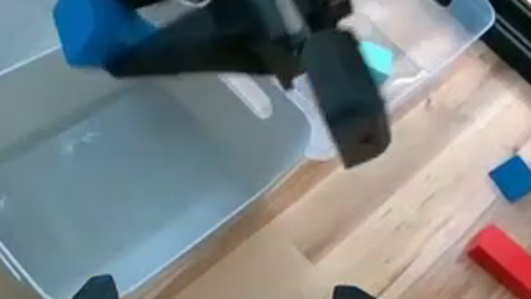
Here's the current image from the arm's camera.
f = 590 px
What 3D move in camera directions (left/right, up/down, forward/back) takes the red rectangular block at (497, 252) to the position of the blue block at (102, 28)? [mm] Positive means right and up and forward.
(-256, +106, -196)

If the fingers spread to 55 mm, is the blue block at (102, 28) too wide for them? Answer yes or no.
no

